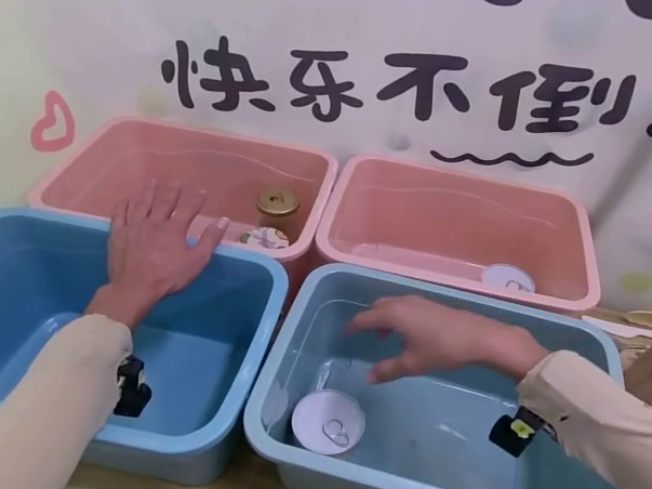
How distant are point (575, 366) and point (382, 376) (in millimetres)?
160

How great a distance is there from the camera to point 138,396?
45.2 cm

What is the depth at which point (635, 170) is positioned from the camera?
601 millimetres

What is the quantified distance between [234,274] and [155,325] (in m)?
0.18

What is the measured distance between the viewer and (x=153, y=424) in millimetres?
712

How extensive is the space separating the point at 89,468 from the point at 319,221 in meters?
0.38

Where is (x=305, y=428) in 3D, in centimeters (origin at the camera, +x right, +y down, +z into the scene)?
(-1.9, 20.5, 52.5)

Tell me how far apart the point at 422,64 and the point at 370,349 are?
1.253ft

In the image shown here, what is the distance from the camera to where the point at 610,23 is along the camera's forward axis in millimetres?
493

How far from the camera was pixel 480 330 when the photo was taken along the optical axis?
15.64 inches

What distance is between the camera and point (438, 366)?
410mm

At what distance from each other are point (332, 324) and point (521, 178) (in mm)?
333

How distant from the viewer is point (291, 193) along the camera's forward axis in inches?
26.61

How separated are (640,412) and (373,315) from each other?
21.3 centimetres

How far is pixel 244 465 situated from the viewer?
1.883 ft

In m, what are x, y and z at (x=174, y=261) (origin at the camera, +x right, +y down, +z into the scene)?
(-0.146, 0.018, 0.512)

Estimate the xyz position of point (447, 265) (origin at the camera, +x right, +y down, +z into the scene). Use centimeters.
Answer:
(17.5, 3.4, 73.0)

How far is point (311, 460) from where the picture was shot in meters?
0.40
